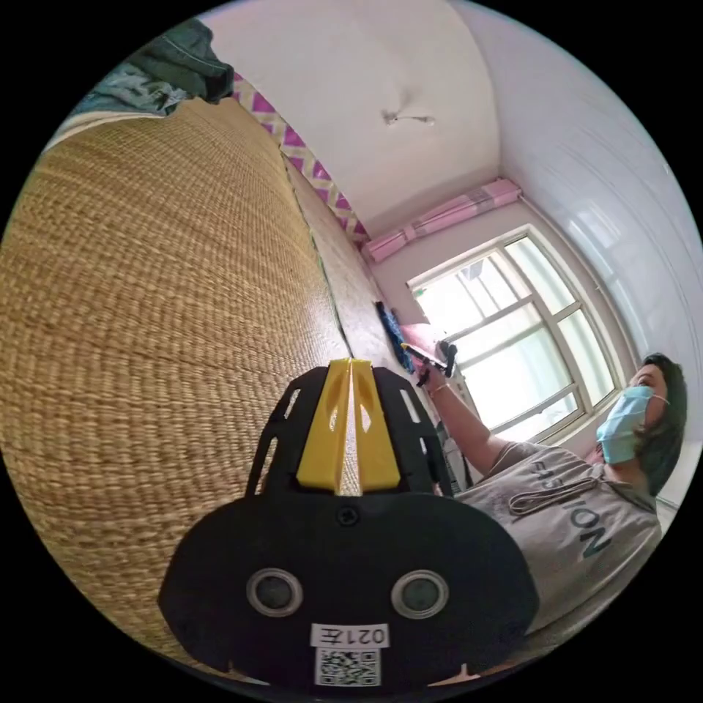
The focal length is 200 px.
**Question:** Need depth of point (378, 473) from the camera. Measure in metres.
**Answer:** 0.06

**Question:** Depth check: which is nearer the camera, point (372, 243) or point (488, 398)?
**Answer:** point (488, 398)

**Question:** Compare the depth of point (285, 332) and point (504, 290). Which is farther?
**Answer:** point (504, 290)

**Question:** Is point (441, 250) out past 1 metre from the camera? (Y/N)
**Answer:** Y

